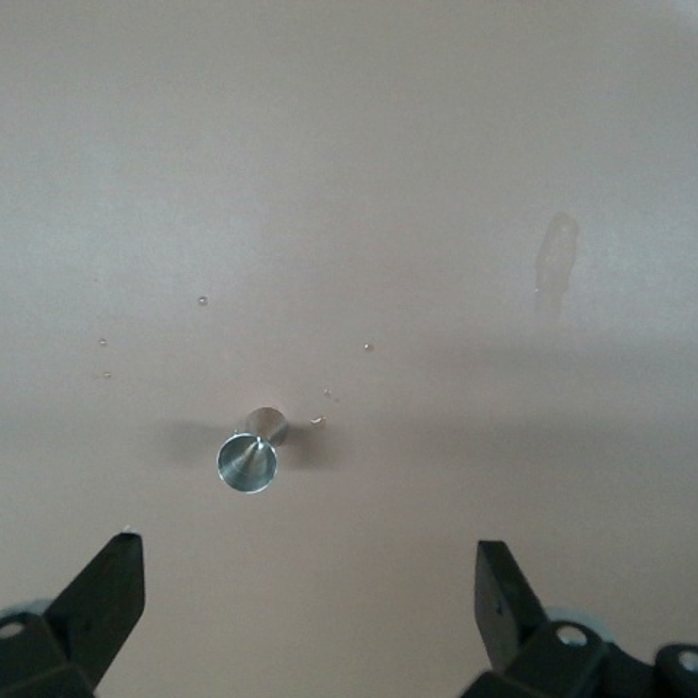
Is 190 mm more than the distance from the fingertips to the metal jigger at 246,457? Return JSON.
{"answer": false}
